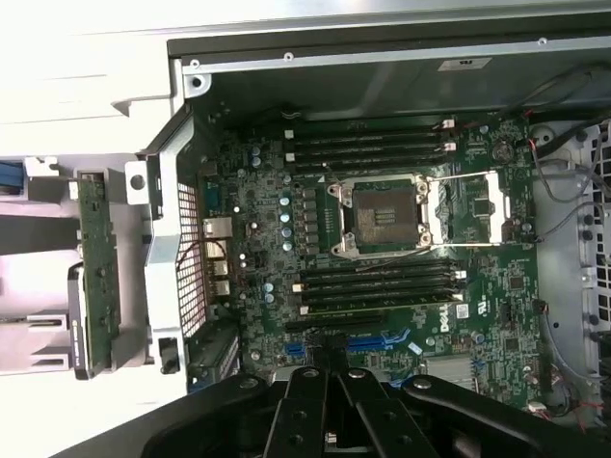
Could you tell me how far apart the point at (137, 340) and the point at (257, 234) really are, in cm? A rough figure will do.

Straight line: 16 cm.

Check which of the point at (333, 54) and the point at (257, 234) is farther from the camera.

The more distant is the point at (257, 234).

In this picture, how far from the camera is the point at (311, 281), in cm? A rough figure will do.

Close to 35 cm.

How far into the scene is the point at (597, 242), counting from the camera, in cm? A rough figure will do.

It's 36 cm away.

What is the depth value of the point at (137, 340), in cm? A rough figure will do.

The camera is 36 cm from the point at (137, 340).

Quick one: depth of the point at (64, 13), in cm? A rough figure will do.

36 cm or so.

